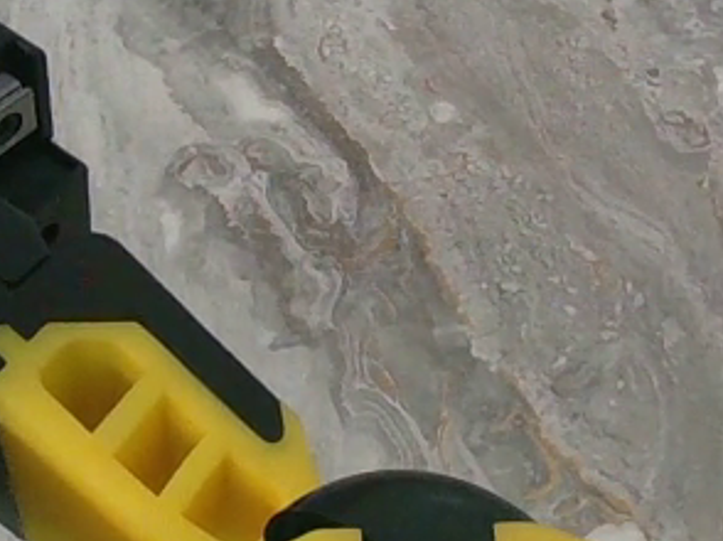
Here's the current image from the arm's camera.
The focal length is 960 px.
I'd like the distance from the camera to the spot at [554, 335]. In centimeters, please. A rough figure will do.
33
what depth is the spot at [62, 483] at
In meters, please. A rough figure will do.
0.12
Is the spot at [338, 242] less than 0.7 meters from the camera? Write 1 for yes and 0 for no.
1
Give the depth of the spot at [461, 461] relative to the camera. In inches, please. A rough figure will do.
12
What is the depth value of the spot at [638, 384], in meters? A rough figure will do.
0.32
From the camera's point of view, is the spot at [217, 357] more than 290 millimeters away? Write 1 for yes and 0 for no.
0
